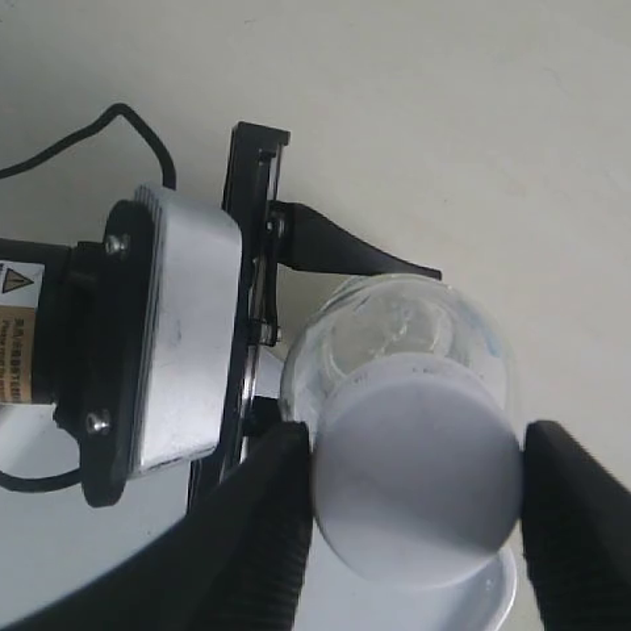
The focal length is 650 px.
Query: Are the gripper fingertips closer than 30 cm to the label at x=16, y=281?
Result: yep
